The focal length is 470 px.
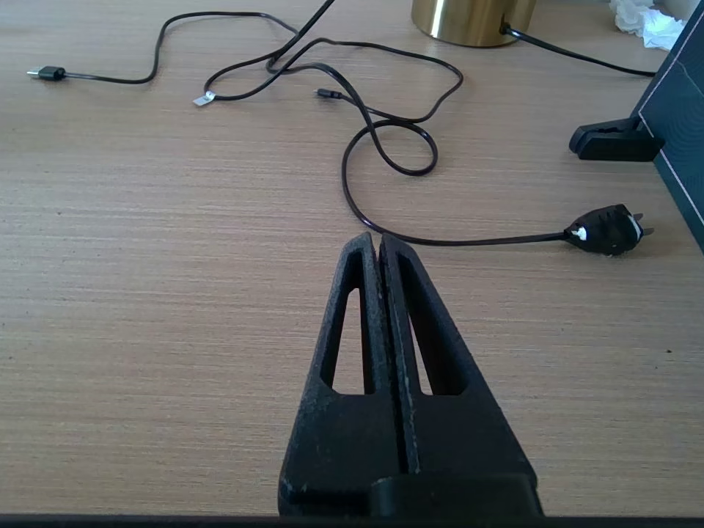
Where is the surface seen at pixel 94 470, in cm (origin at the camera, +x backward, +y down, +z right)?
(-21.6, 9.6, -12.0)

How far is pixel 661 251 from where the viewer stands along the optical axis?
1.060 ft

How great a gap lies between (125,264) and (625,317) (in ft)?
1.004

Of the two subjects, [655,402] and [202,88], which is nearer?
[655,402]

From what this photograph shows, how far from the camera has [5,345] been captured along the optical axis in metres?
0.252

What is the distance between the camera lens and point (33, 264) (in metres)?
0.286

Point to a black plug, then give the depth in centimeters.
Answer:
[609,229], 30.6 centimeters

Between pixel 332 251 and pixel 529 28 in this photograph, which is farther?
pixel 529 28

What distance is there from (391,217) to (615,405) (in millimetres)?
171

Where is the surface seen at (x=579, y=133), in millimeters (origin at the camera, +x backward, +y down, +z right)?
(-363, -98, 171)

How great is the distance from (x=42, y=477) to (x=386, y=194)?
25.6cm

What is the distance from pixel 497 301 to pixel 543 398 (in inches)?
2.45

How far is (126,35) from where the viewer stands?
453 millimetres

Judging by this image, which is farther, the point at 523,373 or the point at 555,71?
the point at 555,71

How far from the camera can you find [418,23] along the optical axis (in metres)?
0.484

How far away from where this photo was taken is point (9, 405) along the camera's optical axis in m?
0.232

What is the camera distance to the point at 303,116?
387mm

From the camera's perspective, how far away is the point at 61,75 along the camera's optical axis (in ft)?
1.322
